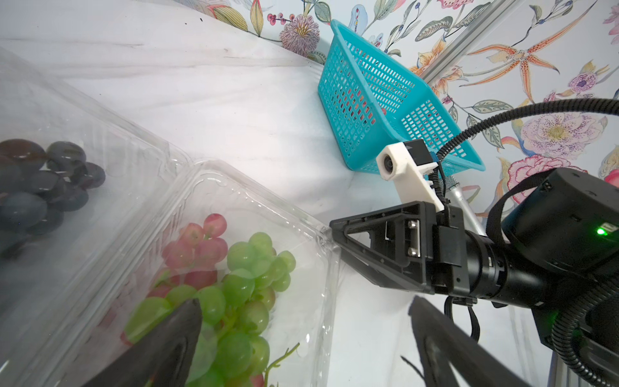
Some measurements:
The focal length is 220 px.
Is the container near x=299, y=328 beyond where the jaws end up after a 0.1 m advance along their pointing direction? (Y/N)
Answer: N
What is the lateral distance, with direction, from the gripper tips to the teal basket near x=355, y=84 in m? Roughly is fine.
Answer: right: 0.07 m
How much further along its pointing direction must the tool tip go to reach the level of the teal basket in m? Roughly is fine.
Answer: approx. 0.29 m
What two moves in the plane normal to the approach direction would put the TCP in line with the container near x=299, y=328 in m? Roughly is fine.
Answer: left: 0.01 m, down: 0.11 m
